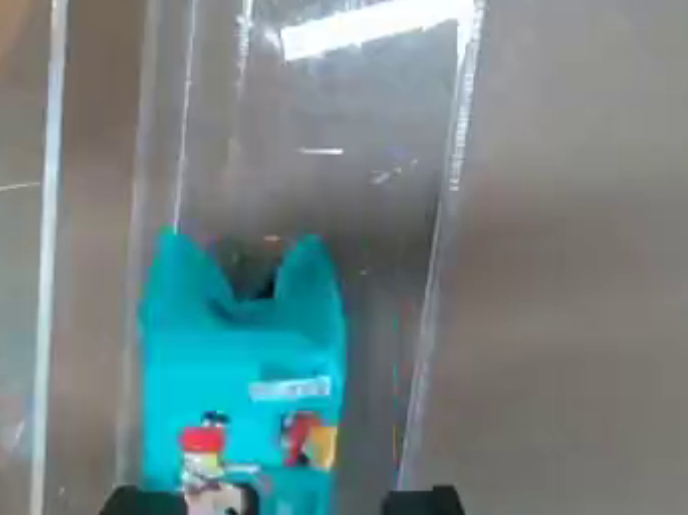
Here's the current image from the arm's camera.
Relative to the camera, is the potato chips at (245, 469) nearer than pixel (65, 343)? (Y/N) Y
Distance of the shelf at (452, 143) from the lens? 20 cm
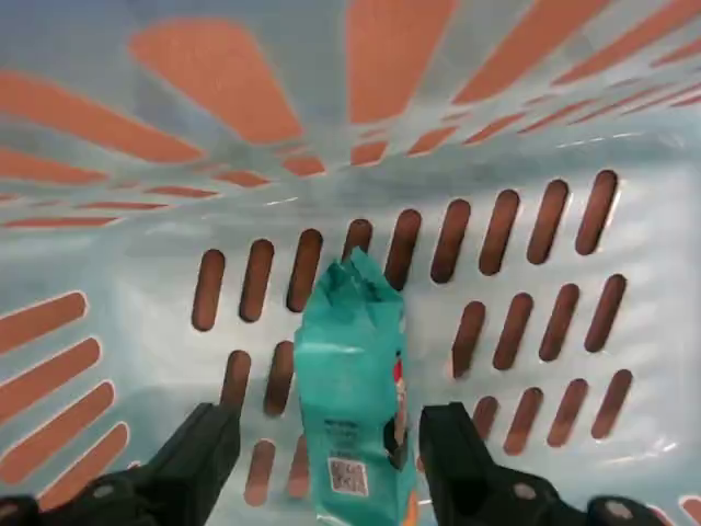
Distance of pixel (183, 224) from the lens? 17 cm
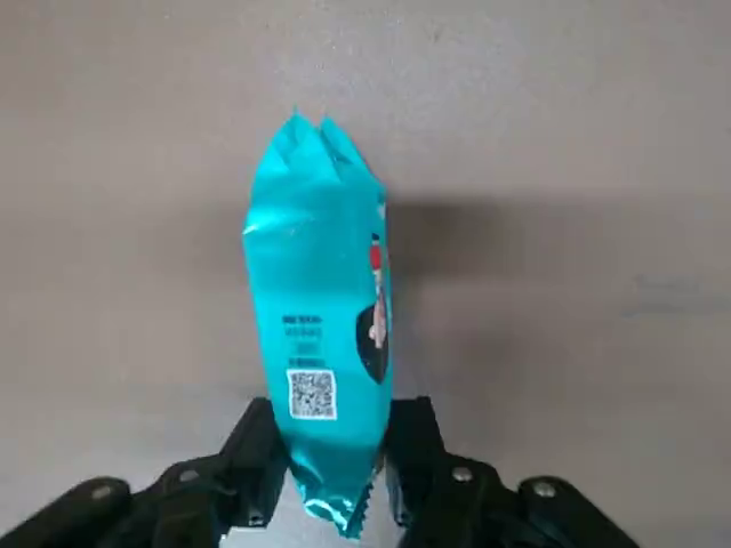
Distance of pixel (142, 258) from the lens? 17 cm
